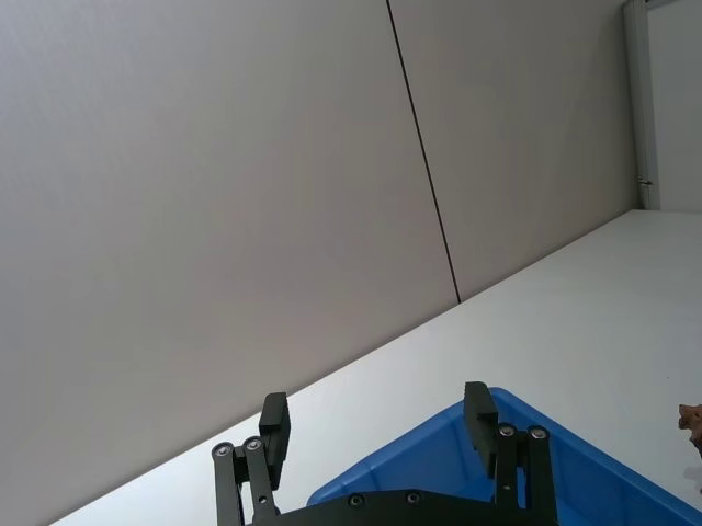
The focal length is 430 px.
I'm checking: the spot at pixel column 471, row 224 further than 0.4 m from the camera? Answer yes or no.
Yes.
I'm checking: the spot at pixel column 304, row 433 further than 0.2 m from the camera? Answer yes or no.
Yes.
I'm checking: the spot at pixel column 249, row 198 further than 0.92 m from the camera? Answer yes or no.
No.
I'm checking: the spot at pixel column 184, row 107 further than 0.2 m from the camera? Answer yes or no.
Yes.
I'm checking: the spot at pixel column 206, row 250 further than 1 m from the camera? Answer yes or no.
No.
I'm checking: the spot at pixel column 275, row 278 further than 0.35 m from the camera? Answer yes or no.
Yes.
